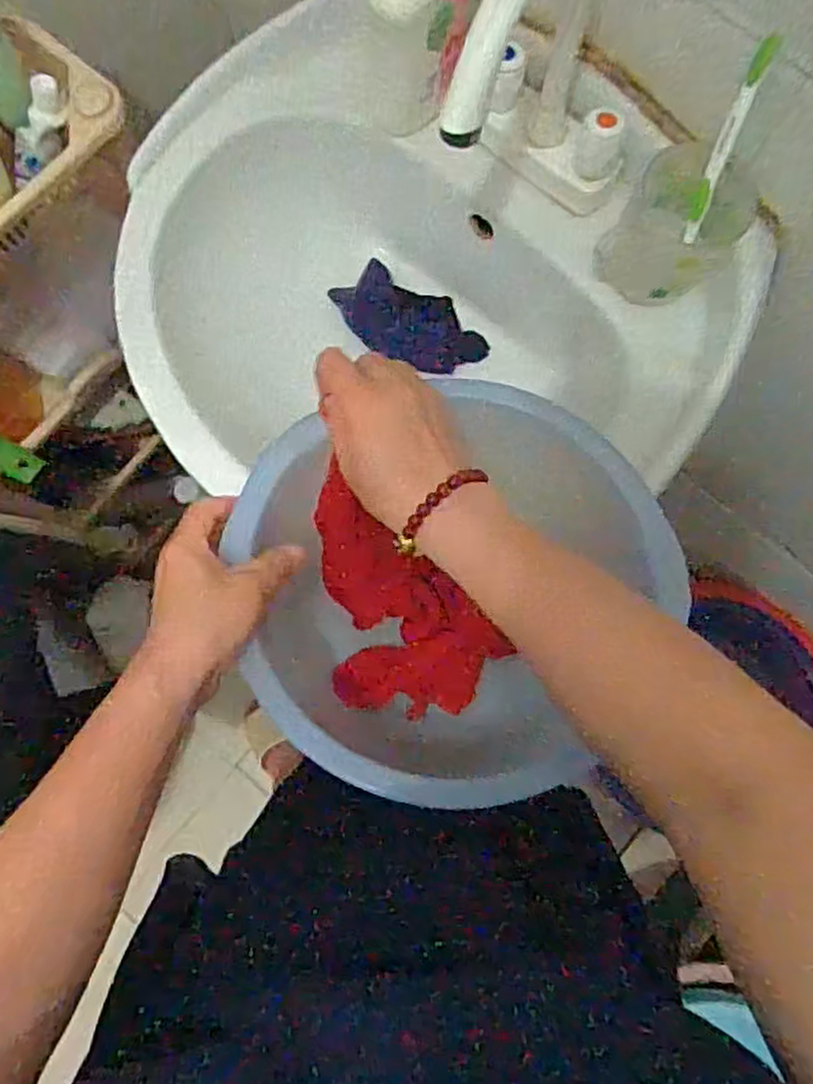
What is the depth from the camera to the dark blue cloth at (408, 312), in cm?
75.7
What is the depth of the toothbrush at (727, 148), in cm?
51.8
